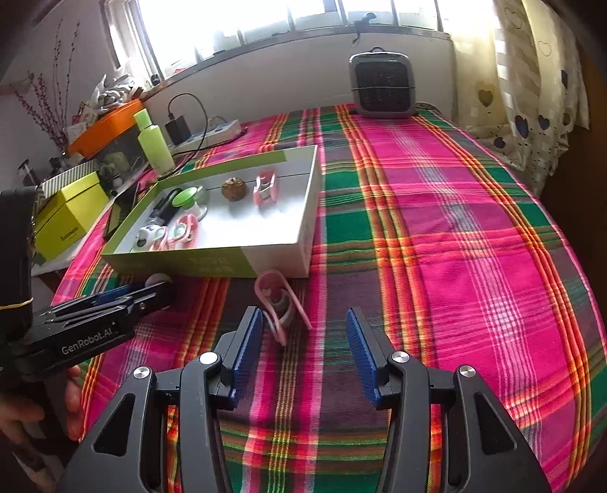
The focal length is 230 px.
Please tell me the depth of the pink clip at (281, 303) as seen from the camera.

15 cm

What's the camera depth reading for the shallow green-and-white box at (243, 262)?

16 cm

How far does the camera sit from the surface at (359, 118)?

38 cm

